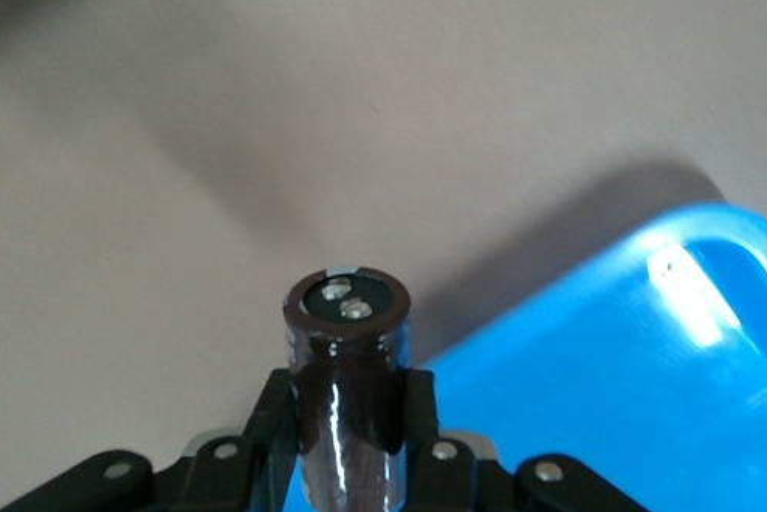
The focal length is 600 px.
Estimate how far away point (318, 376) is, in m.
0.138
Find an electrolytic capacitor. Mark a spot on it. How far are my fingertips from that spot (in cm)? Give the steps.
Where the fingertips would meet: pixel (350, 426), depth ≈ 16.4 cm
Electrolytic capacitor: pixel (346, 385), depth ≈ 13.7 cm
Forward = object depth - fingertip depth = 13.7 - 16.4 = -2.7 cm
Right of the fingertips ≈ 0.1 cm
Down from the fingertips ≈ -2.0 cm
Total distance = √(forward² + right² + down²) = √((-2.7)² + 0.1² + (-2.0)²) = 3.4 cm
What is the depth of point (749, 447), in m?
0.284
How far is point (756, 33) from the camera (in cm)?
22.9
